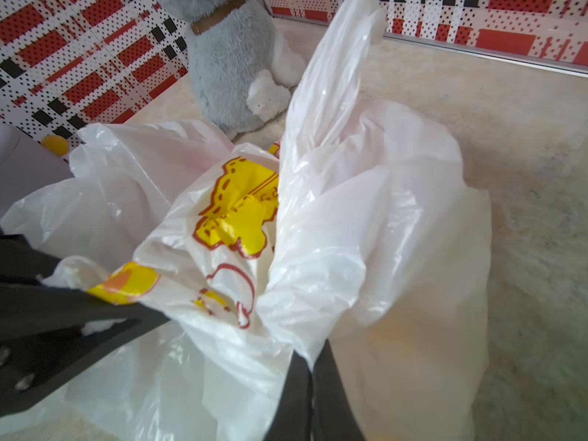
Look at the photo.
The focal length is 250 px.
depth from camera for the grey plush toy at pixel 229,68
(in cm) 31.4 cm or so.
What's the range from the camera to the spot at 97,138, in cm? Depth: 19.2 cm.
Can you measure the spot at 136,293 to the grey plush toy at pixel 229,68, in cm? The distance is about 28.6 cm.
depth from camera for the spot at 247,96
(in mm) It's 331 mm away.
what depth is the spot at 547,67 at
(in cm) 28.3 cm, roughly.
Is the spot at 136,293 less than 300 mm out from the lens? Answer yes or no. yes
